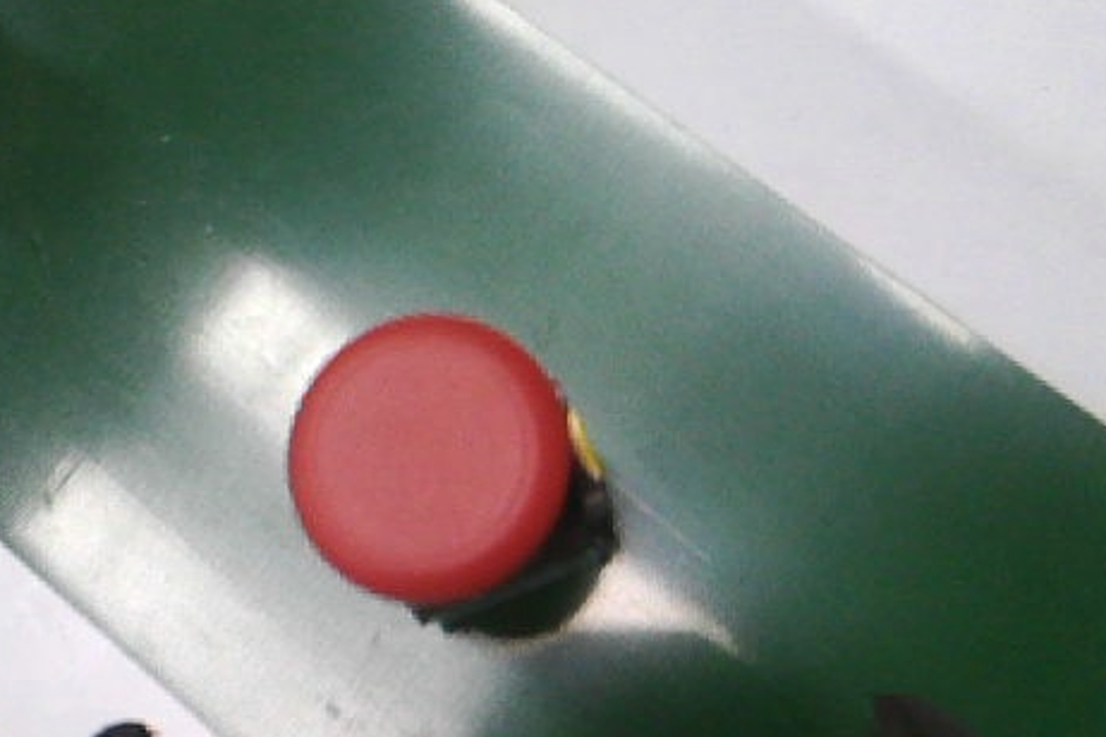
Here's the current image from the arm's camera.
Please tell me the depth of the red cap seen at 432,458 as seen from the camera. [m] Digits only. Answer: 0.14
Measure the width of the red cap seen at 432,458 from the image. [m] Digits only. Answer: 0.03
